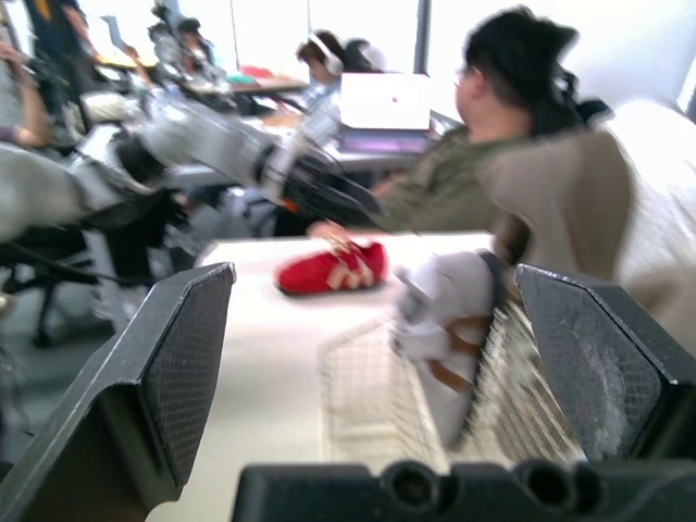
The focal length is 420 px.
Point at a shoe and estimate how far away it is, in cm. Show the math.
Pixel: (351, 266)
Edge pixels: (277, 274), (386, 262)
Apparent span = √((386 − 277)² + (274 − 262)²) = 110 px
Actual span ≈ 15.8 cm
Depth = focal length × actual span ÷ apparent span = 420 × 15.8 ÷ 110 = 60.3 cm
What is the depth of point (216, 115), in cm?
41.3
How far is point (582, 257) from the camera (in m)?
0.26
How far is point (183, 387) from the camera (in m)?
0.07
